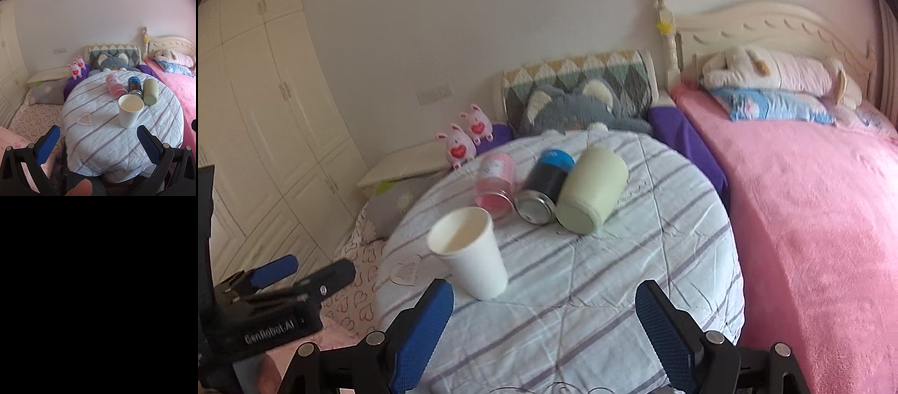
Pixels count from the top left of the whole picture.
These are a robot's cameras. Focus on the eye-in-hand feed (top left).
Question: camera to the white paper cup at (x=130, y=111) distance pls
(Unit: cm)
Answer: The depth is 21.9cm.

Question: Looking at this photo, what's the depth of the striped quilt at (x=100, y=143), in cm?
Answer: Looks like 25.0cm.

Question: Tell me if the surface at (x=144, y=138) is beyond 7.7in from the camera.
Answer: Nope

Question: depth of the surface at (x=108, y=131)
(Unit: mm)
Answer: Roughly 278mm.

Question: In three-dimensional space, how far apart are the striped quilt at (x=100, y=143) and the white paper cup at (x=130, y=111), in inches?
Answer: 5.0in or so.

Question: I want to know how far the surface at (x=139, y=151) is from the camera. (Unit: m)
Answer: Somewhere near 0.213m.

